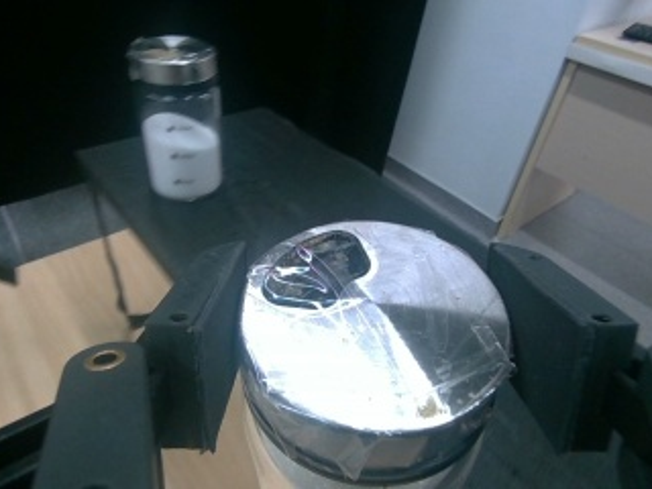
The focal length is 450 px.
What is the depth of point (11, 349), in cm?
54.7
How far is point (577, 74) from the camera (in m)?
1.37
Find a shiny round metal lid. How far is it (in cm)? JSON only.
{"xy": [373, 318], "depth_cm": 8.8}
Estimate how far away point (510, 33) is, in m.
1.45
